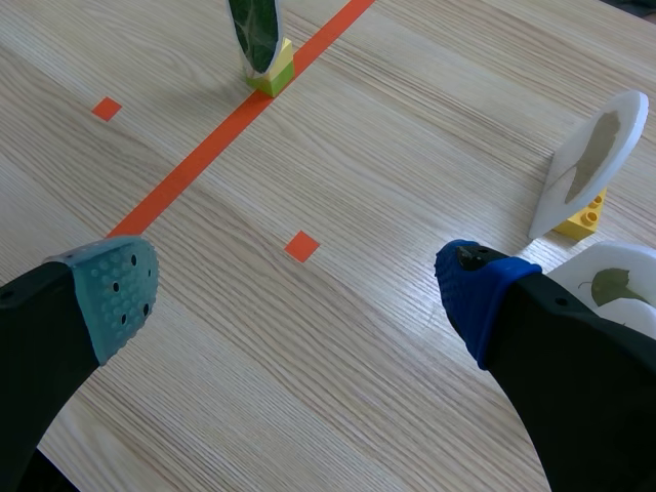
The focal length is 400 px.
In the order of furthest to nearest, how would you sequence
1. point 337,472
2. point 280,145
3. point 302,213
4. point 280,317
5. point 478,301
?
point 280,145
point 302,213
point 280,317
point 337,472
point 478,301

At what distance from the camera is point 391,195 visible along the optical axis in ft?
1.067

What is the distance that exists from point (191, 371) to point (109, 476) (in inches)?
3.03

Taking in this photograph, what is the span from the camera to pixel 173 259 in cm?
30.1

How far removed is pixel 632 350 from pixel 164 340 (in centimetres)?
27.7

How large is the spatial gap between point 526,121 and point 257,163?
0.240m

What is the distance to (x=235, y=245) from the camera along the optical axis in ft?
1.004

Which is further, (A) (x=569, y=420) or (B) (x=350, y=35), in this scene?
(B) (x=350, y=35)

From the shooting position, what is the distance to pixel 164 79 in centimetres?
36.2

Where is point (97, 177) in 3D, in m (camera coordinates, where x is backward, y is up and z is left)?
(-0.324, 0.054, 0.193)

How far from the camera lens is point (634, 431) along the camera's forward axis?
0.061 m

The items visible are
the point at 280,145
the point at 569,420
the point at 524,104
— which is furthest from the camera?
the point at 524,104

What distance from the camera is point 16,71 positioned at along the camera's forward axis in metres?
0.362

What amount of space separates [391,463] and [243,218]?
202 mm

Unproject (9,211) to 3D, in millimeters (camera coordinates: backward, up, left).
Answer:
(-311, 26, 255)

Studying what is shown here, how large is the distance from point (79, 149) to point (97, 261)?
11.74 inches

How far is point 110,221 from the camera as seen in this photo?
0.310 meters

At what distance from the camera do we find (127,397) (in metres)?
0.265

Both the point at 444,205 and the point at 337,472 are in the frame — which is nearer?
the point at 337,472

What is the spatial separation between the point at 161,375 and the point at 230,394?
0.161 ft

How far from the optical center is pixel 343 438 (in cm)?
25.9

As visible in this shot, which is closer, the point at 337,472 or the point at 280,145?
the point at 337,472

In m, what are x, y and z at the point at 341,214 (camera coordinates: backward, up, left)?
(-0.318, 0.023, -0.006)
